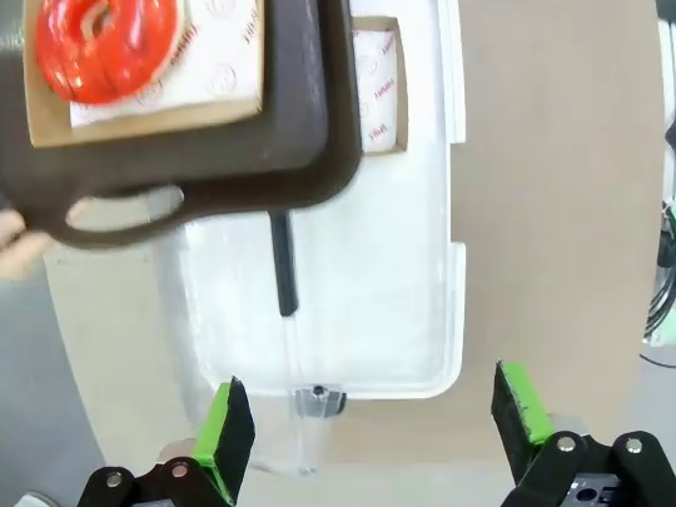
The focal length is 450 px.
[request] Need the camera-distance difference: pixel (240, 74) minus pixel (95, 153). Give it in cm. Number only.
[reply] -3.5
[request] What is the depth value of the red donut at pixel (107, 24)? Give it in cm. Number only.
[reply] 19.0
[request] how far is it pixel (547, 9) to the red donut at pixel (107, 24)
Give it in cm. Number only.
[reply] 40.8
